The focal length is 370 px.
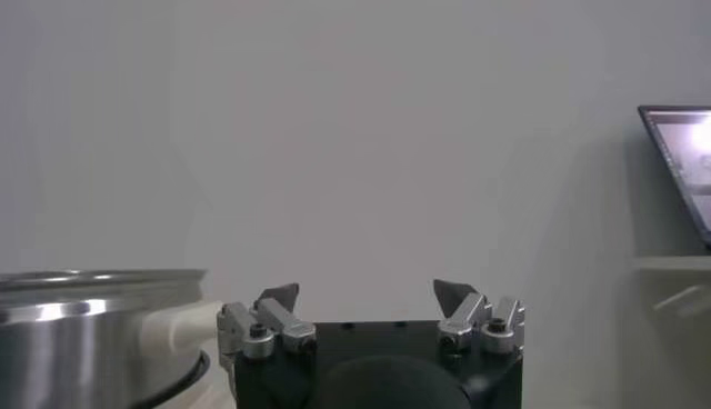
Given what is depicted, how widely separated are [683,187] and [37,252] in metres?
0.991

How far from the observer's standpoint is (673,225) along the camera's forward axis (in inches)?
25.75

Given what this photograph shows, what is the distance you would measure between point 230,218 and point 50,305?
0.417 metres

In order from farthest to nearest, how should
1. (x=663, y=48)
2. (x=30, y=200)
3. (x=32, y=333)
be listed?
(x=663, y=48), (x=30, y=200), (x=32, y=333)

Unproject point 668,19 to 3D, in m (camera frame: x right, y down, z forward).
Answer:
(0.601, -0.368, 0.713)

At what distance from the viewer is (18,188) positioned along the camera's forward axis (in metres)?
0.543

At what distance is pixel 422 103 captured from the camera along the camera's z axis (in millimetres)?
646

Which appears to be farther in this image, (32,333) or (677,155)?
(677,155)

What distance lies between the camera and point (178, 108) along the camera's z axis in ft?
1.950

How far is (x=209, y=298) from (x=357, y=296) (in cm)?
23.3

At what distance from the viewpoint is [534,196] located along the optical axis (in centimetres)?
64.4

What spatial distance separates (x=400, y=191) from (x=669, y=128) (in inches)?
18.60

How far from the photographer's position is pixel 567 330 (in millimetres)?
615

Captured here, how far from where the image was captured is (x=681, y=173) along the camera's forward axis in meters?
0.583

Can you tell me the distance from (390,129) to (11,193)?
58.8 cm

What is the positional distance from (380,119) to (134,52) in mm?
417

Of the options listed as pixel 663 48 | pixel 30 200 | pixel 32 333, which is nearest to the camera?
pixel 32 333

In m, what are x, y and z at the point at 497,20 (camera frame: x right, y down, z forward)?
(0.257, -0.351, 0.683)

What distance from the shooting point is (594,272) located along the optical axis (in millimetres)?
632

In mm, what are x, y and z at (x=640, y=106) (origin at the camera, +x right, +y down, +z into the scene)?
(491, -179, 638)

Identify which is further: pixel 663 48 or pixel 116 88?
pixel 663 48

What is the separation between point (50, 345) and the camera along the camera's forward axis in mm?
176
